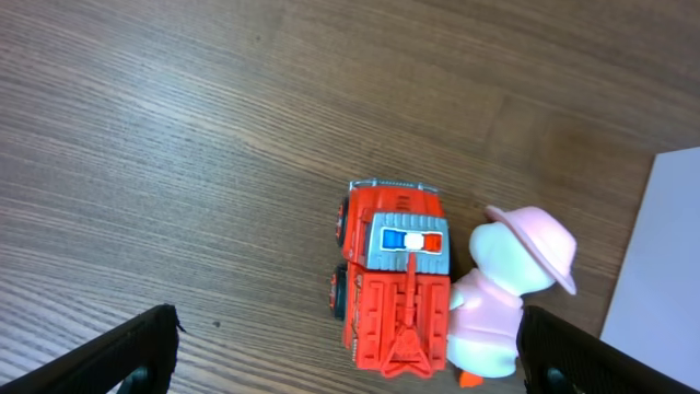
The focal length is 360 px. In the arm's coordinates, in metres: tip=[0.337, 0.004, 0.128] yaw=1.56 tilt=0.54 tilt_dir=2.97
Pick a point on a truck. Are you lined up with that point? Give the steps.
Truck: at (391, 274)
Where the gripper would land: (329, 264)
Gap right in the image ≈ 0.027 m
Gap up in the image ≈ 0.003 m
Image right, in the arm's axes = (cos(yaw), sin(yaw)) = (cos(1.56), sin(1.56)) = (0.011, 1.000)
Image up, in the arm's axes = (-sin(yaw), cos(yaw)) = (-1.000, 0.011)
Move = gap right * image right + gap up * image up = 0.027 * (0.011, 1.000) + 0.003 * (-1.000, 0.011) = (-0.003, 0.027) m
New position = tip + move = (0.337, 0.004) + (-0.003, 0.027) = (0.334, 0.031) m
Length of the move = sqrt((-0.003)^2 + 0.027^2) = 0.027 m
Lined up (within 0.02 m)? 0.027 >= 0.02, so no
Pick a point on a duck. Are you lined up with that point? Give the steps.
Duck: at (506, 290)
Where the gripper would land: (329, 264)
Gap right in the image ≈ 0.102 m
Gap up in the image ≈ -0.011 m
Image right, in the arm's axes = (cos(yaw), sin(yaw)) = (cos(1.56), sin(1.56)) = (0.011, 1.000)
Image up, in the arm's axes = (-sin(yaw), cos(yaw)) = (-1.000, 0.011)
Move = gap right * image right + gap up * image up = 0.102 * (0.011, 1.000) + (-0.011) * (-1.000, 0.011) = (0.012, 0.102) m
New position = tip + move = (0.337, 0.004) + (0.012, 0.102) = (0.349, 0.106) m
Length of the move = sqrt(0.012^2 + 0.102^2) = 0.103 m
Lined up (within 0.02 m)? 0.103 >= 0.02, so no
